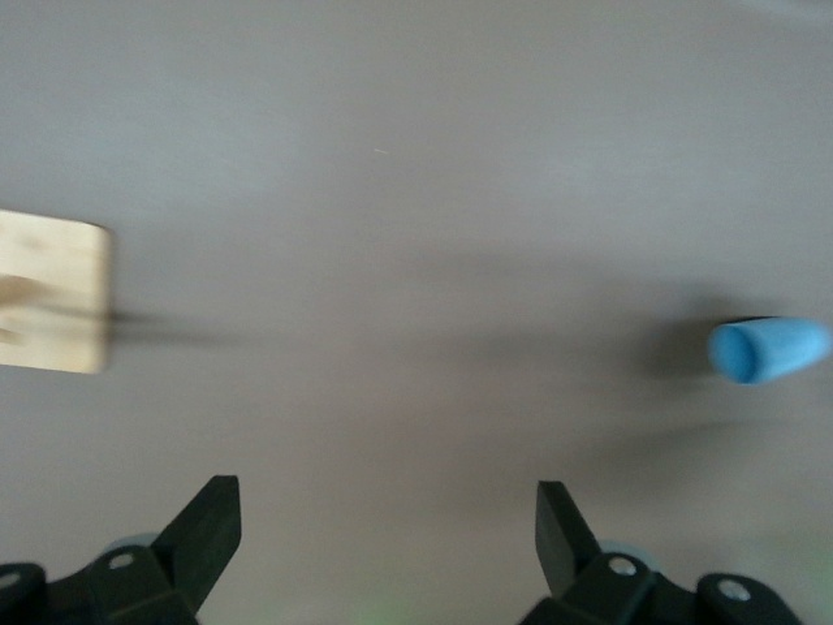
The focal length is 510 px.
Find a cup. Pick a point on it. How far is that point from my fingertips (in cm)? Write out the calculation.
Where the fingertips would meet: at (388, 508), depth ≈ 16.4 cm
Cup: at (769, 352), depth ≈ 58.4 cm
Forward = object depth - fingertip depth = 58.4 - 16.4 = 42.0 cm
Right of the fingertips ≈ 41.9 cm
Down from the fingertips ≈ -2.2 cm
Straight-line distance = sqrt(forward^2 + right^2 + down^2) = sqrt(42.0^2 + 41.9^2 + (-2.2)^2) = 59.4 cm
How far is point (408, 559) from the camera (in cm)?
65.7
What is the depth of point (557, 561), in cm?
12.8
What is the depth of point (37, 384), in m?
0.54
